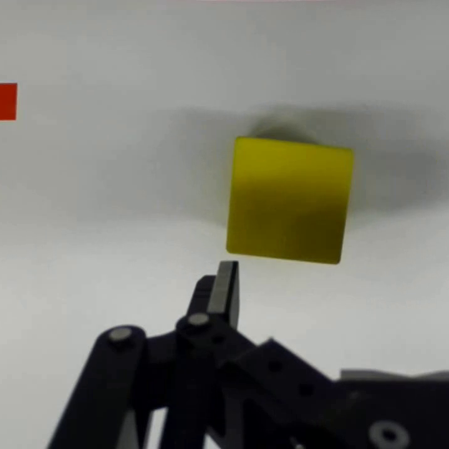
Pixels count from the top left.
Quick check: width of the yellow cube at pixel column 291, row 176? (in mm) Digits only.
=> 49
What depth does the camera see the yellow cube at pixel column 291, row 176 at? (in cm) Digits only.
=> 17.8
